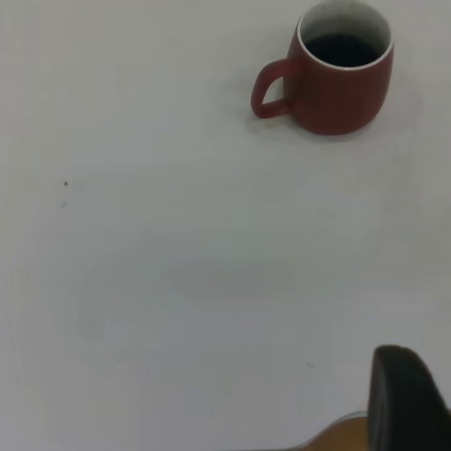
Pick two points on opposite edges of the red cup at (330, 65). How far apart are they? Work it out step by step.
Actual size ≈ 8.8 cm
Opposite edges: (288, 53), (389, 82)
Size in pixels = sqrt((389 - 288)^2 + (82 - 53)^2) = 105 px
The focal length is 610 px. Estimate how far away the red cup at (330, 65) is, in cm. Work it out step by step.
Depth = focal length * actual size / size in pixels = 610 * 8.8 / 105 = 51.1 cm
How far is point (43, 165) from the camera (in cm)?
54.6
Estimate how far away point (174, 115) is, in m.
0.57
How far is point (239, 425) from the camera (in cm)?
45.2
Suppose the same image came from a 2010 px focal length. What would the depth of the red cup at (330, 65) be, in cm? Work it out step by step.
Depth = focal length * actual size / size in pixels = 2010 * 8.8 / 105 = 168.5 cm
